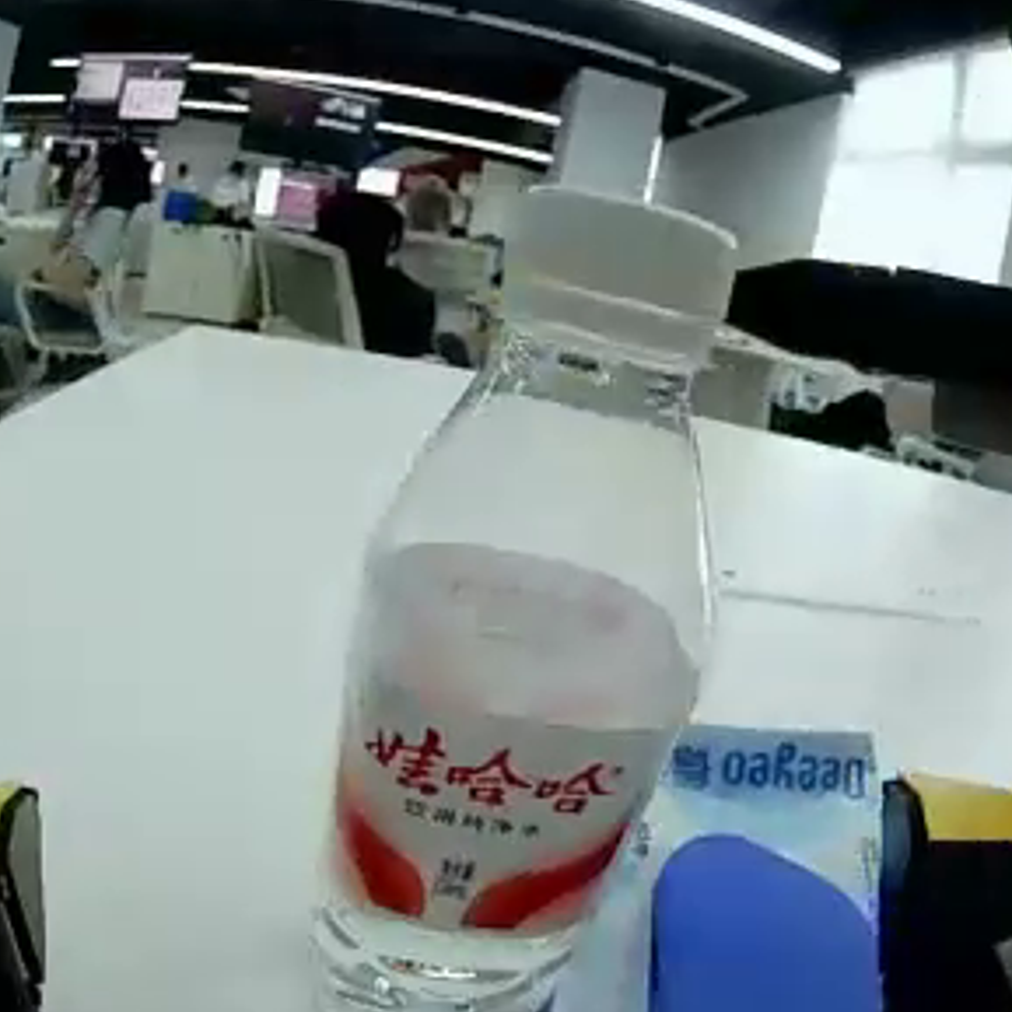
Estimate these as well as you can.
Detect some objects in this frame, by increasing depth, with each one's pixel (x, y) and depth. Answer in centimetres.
white office chair: [306, 285], 201.2 cm
black computer monitor: [288, 120], 296.9 cm

